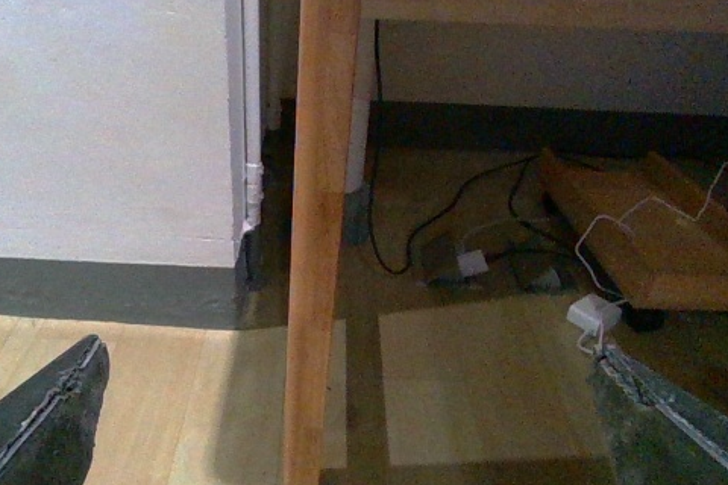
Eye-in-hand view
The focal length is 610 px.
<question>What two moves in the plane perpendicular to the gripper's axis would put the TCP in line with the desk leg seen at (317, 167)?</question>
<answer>You'd move 0.9 cm to the right and 10.1 cm down.</answer>
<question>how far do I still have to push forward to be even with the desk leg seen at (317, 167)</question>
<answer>31.4 cm from the fingertips.</answer>
